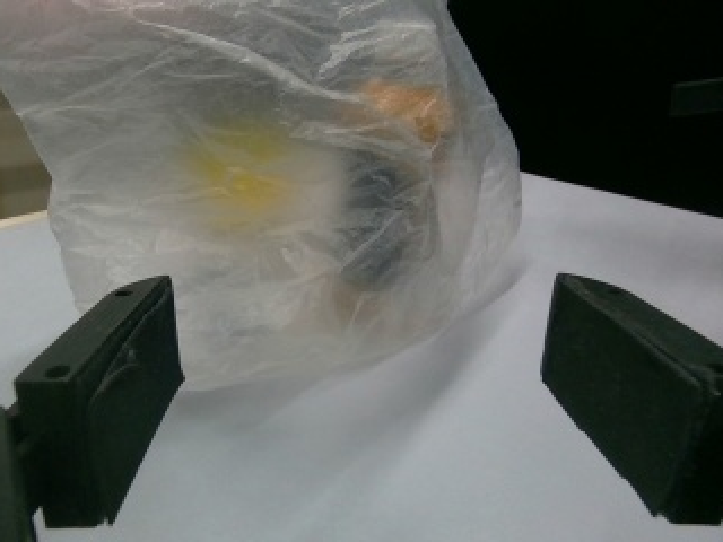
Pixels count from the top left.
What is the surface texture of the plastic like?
Wrinkled and crinkly
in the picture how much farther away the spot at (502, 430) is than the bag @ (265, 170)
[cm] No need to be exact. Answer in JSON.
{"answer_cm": 4}
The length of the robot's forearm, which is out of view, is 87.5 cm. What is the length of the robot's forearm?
87.5 cm
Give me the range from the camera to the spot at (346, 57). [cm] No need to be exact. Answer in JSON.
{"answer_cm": 21}
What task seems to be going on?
The gripper seems to be approaching a plastic bag with things inside, perhaps to pick it up.
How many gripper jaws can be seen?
Two
